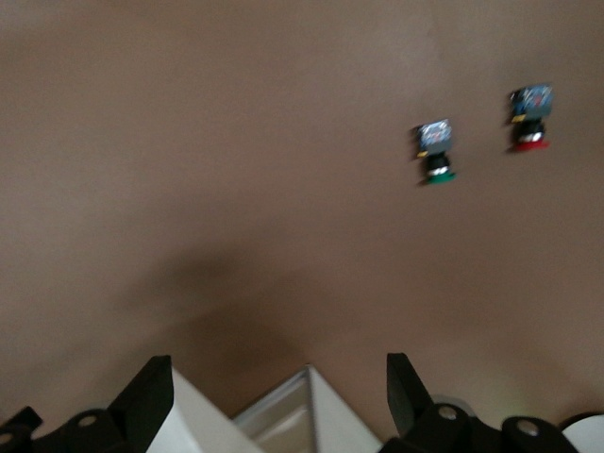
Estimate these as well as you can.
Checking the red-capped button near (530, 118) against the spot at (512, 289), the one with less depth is the red-capped button near (530, 118).
